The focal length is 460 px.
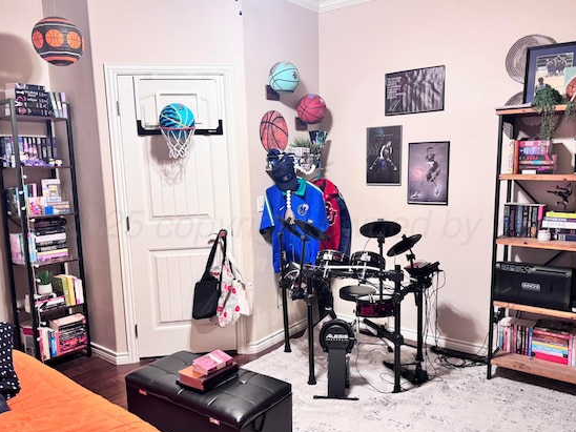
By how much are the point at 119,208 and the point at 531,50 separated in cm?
306

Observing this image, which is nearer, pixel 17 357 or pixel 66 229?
pixel 17 357

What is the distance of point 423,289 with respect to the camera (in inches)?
122

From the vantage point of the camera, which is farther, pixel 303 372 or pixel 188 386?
pixel 303 372

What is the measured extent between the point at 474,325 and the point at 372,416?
51.7 inches

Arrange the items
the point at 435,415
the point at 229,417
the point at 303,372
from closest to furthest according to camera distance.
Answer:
the point at 229,417
the point at 435,415
the point at 303,372

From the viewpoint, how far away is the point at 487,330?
3466 mm

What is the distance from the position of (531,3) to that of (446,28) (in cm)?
58

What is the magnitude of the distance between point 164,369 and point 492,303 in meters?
2.14

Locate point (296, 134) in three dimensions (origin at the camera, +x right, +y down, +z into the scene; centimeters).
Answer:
(8, -72, 405)

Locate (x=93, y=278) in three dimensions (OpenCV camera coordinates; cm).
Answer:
(-153, 49, 364)

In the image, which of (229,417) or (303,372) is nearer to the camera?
(229,417)

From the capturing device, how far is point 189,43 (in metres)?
3.40

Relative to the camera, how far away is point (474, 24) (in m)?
3.33

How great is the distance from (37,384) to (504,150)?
319 centimetres

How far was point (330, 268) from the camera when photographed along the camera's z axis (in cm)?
312

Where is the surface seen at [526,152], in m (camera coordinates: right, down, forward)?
(1.53, -0.40, 2.92)

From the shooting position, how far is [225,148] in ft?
11.6

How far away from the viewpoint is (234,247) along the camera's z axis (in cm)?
361

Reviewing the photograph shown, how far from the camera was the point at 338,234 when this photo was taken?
4045mm

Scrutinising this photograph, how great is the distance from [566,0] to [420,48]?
996 mm

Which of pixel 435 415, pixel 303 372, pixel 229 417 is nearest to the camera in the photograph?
pixel 229 417

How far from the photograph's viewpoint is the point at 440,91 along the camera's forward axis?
3.52 metres
